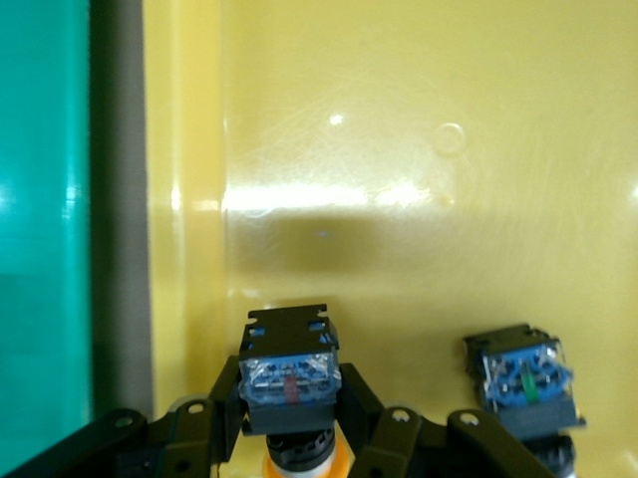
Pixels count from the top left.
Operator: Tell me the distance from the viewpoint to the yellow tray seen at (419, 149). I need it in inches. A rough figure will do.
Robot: 7
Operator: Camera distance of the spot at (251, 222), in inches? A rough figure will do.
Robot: 7
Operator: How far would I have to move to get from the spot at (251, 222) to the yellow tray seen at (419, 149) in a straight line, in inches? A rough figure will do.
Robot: 3
